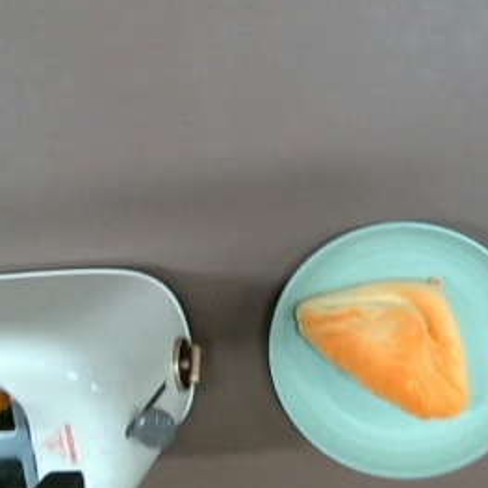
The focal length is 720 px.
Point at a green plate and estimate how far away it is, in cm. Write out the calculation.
Position in the image: (364, 431)
Opposite edges: (404, 223), (404, 477)
Size in pixels = 477 - 223 = 254 px
True size ≈ 19.6 cm
Depth = focal length × true size / size in pixels = 720 × 19.6 / 254 = 55.6 cm
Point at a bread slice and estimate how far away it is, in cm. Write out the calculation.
Position in the image: (388, 333)
Opposite edges: (336, 365), (461, 340)
Size in pixels = √((461 - 336)² + (365 - 340)²) = 127 px
True size ≈ 9.4 cm
Depth = focal length × true size / size in pixels = 720 × 9.4 / 127 = 53.3 cm
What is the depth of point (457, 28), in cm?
51.0
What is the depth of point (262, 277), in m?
0.549
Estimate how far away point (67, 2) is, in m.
0.518
